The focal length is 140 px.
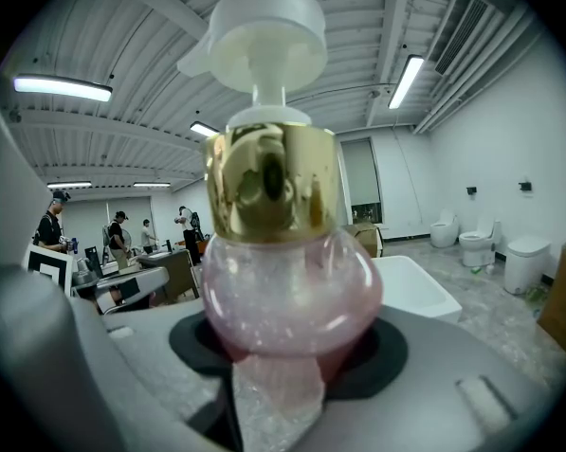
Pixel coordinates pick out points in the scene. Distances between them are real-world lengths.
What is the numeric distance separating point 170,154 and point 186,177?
162.4 cm

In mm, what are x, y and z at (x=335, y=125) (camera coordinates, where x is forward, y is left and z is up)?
(2826, -1218, 2365)

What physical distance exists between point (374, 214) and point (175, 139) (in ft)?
15.360

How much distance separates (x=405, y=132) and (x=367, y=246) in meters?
3.126

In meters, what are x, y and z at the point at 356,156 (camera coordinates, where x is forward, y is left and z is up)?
(3.064, -1.787, 1.697)

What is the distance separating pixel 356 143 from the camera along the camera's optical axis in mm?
3013

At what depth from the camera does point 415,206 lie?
258.3 centimetres

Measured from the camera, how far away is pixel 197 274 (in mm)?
2916

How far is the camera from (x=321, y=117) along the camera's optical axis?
2.503 m

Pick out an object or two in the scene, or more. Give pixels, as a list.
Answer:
- pink bottle (283, 282)

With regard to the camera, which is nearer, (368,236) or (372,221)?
(368,236)

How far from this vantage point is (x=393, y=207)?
2.814 m

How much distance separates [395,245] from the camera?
2.655 meters

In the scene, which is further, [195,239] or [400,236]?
[195,239]

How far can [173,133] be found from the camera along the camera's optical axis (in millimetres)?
2090

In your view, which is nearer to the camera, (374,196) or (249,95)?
(249,95)

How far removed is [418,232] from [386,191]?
1.278 meters

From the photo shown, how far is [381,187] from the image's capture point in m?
2.869
